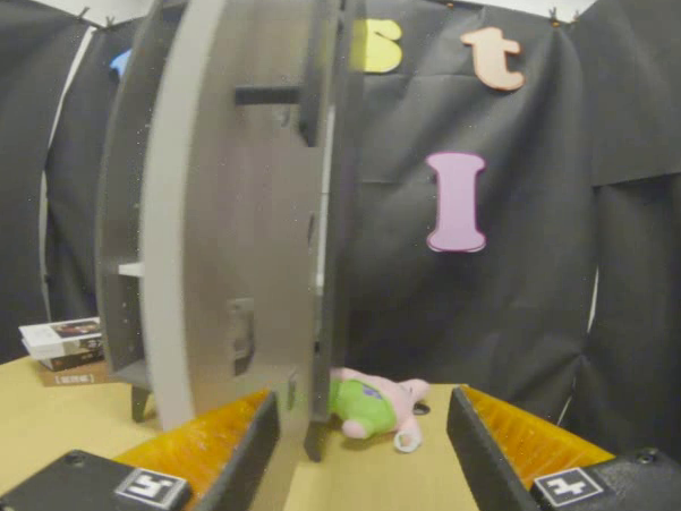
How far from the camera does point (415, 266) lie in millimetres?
951

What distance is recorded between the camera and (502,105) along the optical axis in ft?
2.893

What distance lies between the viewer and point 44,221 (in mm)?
975

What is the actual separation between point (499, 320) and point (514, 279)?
13.6 centimetres

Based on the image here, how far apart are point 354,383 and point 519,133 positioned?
2.762ft

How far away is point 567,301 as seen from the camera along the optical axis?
872 millimetres

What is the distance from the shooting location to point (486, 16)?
2.843 ft

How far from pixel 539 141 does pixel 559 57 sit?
371 mm

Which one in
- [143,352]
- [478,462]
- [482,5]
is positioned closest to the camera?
[478,462]

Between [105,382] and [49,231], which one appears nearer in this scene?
[105,382]

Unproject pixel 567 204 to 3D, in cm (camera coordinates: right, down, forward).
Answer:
(62.5, -16.0, 86.0)

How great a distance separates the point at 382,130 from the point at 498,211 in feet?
1.322

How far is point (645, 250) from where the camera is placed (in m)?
0.646

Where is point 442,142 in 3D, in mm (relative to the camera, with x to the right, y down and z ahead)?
(277, -355, 927)

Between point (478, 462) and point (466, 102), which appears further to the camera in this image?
point (466, 102)

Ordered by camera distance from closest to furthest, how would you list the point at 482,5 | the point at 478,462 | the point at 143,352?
the point at 478,462 → the point at 143,352 → the point at 482,5

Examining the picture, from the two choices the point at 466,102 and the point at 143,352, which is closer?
the point at 143,352

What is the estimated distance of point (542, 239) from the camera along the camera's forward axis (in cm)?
88.5

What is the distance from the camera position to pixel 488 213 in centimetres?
90.7

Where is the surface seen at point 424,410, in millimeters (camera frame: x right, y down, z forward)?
(181, 393, 721)

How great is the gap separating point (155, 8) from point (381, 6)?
2.580ft

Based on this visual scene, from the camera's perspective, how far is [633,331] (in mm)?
667

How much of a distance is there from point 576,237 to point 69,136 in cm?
167.6
